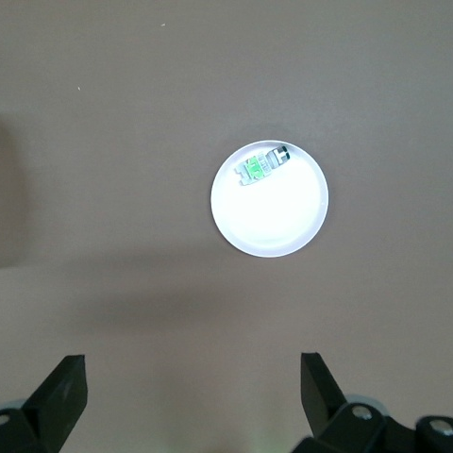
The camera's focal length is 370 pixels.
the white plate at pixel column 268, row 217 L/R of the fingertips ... Right.
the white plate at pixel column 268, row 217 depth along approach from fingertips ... 43.5 centimeters.
